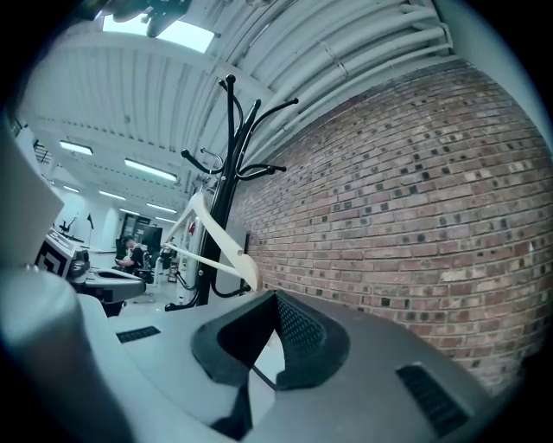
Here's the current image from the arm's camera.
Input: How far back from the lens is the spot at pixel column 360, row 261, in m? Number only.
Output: 0.592
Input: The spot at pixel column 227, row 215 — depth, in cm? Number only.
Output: 33.8
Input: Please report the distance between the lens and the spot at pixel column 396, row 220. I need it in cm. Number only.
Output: 50.2
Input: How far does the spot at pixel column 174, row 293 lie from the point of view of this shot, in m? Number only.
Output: 2.298
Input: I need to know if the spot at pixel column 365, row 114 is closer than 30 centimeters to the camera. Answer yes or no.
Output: No.
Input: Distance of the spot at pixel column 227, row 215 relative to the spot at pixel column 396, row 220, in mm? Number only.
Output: 726
